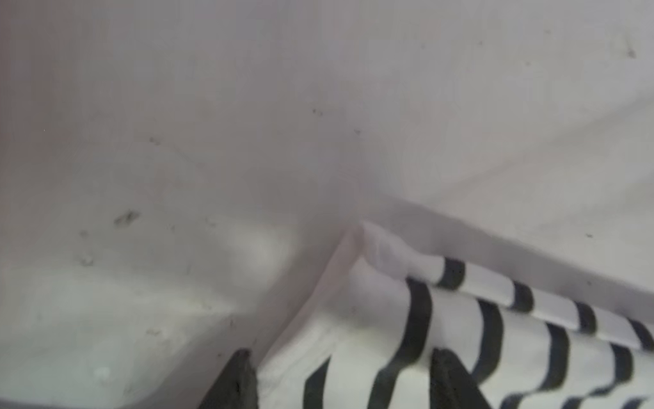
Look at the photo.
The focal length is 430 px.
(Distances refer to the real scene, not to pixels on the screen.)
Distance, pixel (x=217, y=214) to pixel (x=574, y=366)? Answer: 9.7cm
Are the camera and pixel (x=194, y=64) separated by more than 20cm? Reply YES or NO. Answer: NO
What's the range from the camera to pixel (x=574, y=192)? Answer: 10.4cm
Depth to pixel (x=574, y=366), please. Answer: 11.5cm
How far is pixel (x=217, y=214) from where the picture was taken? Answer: 10.3cm
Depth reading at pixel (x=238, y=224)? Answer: 10.5cm
